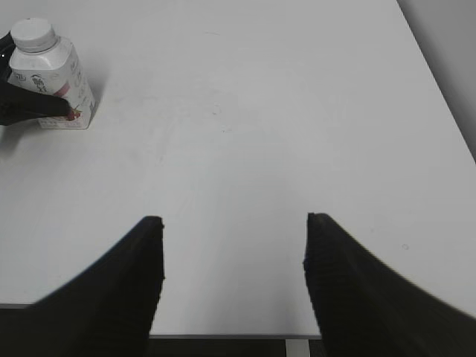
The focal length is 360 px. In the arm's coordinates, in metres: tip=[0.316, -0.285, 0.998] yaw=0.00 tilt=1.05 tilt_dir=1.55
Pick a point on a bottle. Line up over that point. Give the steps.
Bottle: at (45, 66)
Where the gripper would land: (221, 356)
Gap right in the image ≈ -0.180 m
Gap up in the image ≈ 0.250 m
Image right, in the arm's axes = (cos(yaw), sin(yaw)) = (cos(0.00), sin(0.00)) = (1.000, 0.000)
Image up, in the arm's axes = (-sin(yaw), cos(yaw)) = (0.000, 1.000)
Move = gap right × image right + gap up × image up = -0.180 × (1.000, 0.000) + 0.250 × (0.000, 1.000) = (-0.180, 0.250) m
Target = tip + move = (0.316, -0.285) + (-0.180, 0.250) = (0.136, -0.035) m
Length of the move = √((-0.180)² + 0.250²) = 0.308 m
Lined up before moving (within 0.02 m)? 0.308 ≥ 0.02, so no
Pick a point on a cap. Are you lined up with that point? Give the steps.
Cap: at (33, 35)
Where the gripper would land: (221, 356)
Gap right in the image ≈ -0.184 m
Gap up in the image ≈ 0.260 m
Image right, in the arm's axes = (cos(yaw), sin(yaw)) = (cos(0.00), sin(0.00)) = (1.000, 0.000)
Image up, in the arm's axes = (-sin(yaw), cos(yaw)) = (0.000, 1.000)
Move = gap right × image right + gap up × image up = -0.184 × (1.000, 0.000) + 0.260 × (0.000, 1.000) = (-0.184, 0.260) m
Target = tip + move = (0.316, -0.285) + (-0.184, 0.260) = (0.132, -0.025) m
Length of the move = √((-0.184)² + 0.260²) = 0.319 m
Lined up (within 0.02 m)? 0.319 ≥ 0.02, so no
